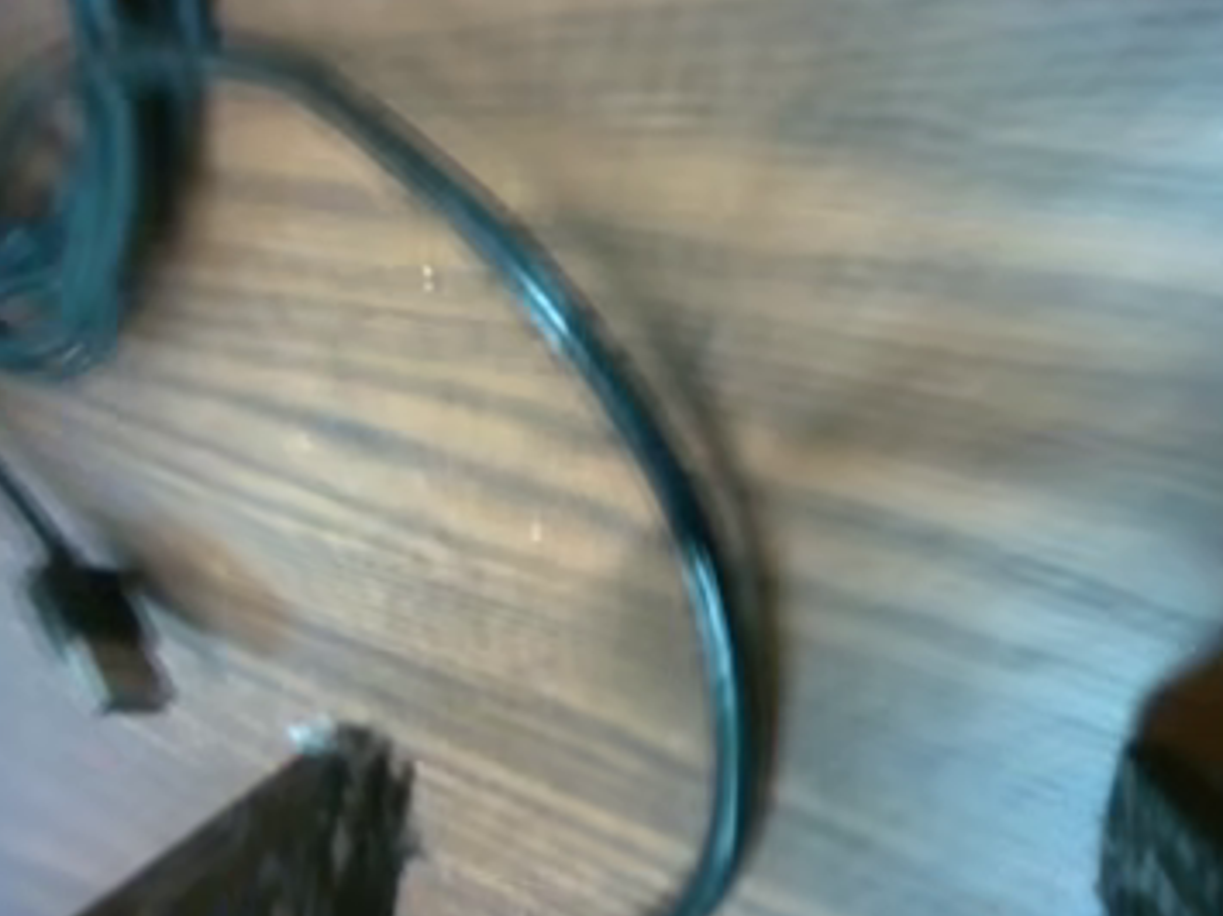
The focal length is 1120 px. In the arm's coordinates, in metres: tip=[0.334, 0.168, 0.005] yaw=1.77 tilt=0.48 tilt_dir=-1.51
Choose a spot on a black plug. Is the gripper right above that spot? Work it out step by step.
Black plug: at (94, 625)
Going straight down, the gripper lands at: (846, 689)
Gap right in the picture ≈ -0.119 m
Gap up in the picture ≈ -0.027 m, ignoring height (the point only appears above the landing spot because of the viewpoint)
Picture right, in the arm's axes = (cos(yaw), sin(yaw)) = (cos(1.77), sin(1.77)) = (-0.198, 0.980)
Picture up, in the arm's axes = (-sin(yaw), cos(yaw)) = (-0.980, -0.198)
Move = gap right · picture right + gap up · picture up = -0.119 · (-0.198, 0.980) + (-0.027) · (-0.980, -0.198) = (0.050, -0.111) m
Goal = tip + move = (0.334, 0.168) + (0.050, -0.111) = (0.384, 0.057) m
Length of the move = √(0.050² + (-0.111)²) = 0.122 m
Lined up (within 0.02 m)? 0.122 ≥ 0.02, so no
